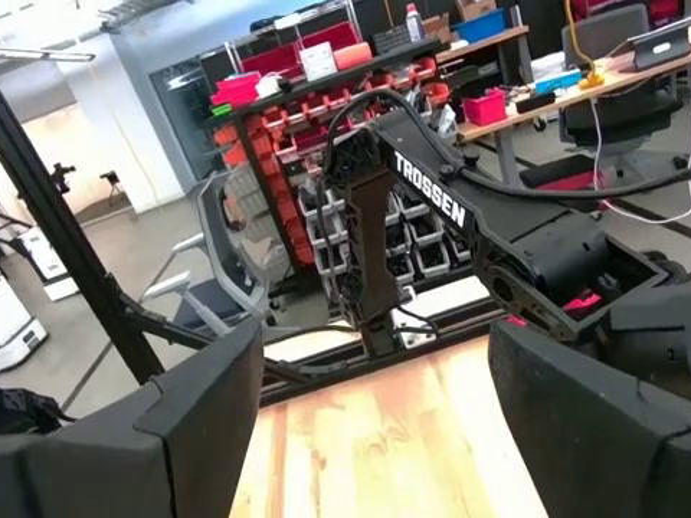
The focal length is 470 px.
Looking at the spot at pixel column 210, row 51 and the spot at pixel column 285, row 78, the camera sits closer to the spot at pixel column 285, row 78.
Between the spot at pixel column 136, row 108 and the spot at pixel column 285, row 78, the distance is 3.46 meters.
The depth of the spot at pixel column 628, row 209 is 2.58 meters.
Of the two, the spot at pixel column 136, row 108 and the spot at pixel column 586, row 252, the one nearest the camera is the spot at pixel column 586, row 252.
